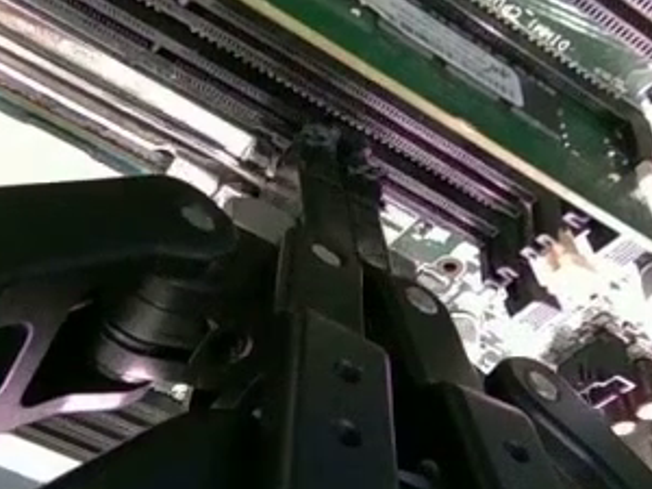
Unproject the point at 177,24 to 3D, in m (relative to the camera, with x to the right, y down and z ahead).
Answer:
(-0.024, -0.036, 0.138)

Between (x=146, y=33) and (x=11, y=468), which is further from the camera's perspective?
(x=11, y=468)

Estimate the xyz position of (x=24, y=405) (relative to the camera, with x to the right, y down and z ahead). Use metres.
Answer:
(-0.034, 0.018, 0.096)

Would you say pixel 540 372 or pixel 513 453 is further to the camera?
pixel 540 372

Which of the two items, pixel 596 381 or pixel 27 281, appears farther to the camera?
pixel 596 381

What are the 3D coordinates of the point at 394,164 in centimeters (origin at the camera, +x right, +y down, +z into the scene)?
(1.2, -1.4, 15.5)

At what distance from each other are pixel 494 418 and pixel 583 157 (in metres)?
0.05

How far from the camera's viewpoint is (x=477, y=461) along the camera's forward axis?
89mm

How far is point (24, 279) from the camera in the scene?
0.09 m

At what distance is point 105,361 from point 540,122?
0.225 feet

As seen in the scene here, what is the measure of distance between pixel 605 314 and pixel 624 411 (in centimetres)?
2.2

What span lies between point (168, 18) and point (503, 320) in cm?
9.5

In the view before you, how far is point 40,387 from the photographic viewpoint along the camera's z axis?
0.10 meters

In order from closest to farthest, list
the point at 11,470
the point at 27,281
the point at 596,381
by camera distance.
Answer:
the point at 27,281 → the point at 596,381 → the point at 11,470

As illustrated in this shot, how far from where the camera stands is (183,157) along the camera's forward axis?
0.16 meters

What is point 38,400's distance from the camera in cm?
9.8

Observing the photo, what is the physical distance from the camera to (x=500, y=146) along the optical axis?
0.378 feet

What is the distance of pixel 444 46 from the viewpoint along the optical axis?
4.77 inches

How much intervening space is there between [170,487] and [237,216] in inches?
2.28

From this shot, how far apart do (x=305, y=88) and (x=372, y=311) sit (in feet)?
0.15

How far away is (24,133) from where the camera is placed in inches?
5.87

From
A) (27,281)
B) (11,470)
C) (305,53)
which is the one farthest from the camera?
(11,470)

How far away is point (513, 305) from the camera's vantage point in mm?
157
